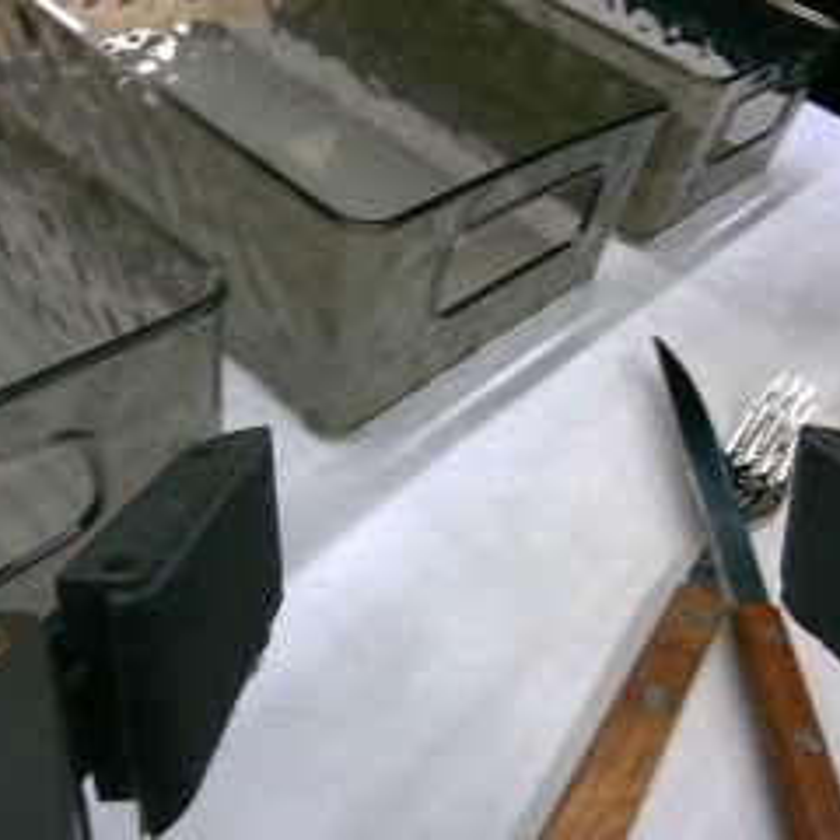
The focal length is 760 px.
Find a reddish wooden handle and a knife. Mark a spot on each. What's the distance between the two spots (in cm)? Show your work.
Reddish wooden handle: pixel (600, 803), depth: about 16.4 cm
Knife: pixel (803, 778), depth: about 17.5 cm
Offset in the image plane: about 4.9 cm
Depth offset = 17.5 - 16.4 = 1.1 cm
Distance = sqrt(offset in the image plane^2 + depth offset^2) = sqrt(4.9^2 + 1.1^2) = 5.0 cm
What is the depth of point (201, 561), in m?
0.073
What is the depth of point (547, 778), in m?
0.175
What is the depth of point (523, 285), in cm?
26.3
